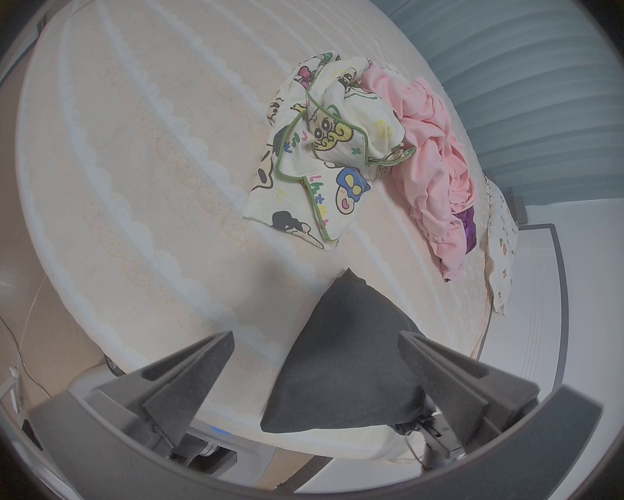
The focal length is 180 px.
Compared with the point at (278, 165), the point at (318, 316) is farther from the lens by three centimetres.
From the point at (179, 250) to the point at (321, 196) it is twelve centimetres.
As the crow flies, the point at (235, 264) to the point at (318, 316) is eight centimetres.
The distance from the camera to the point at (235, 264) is thirteen centimetres.
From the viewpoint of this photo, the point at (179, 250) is eleven centimetres away.
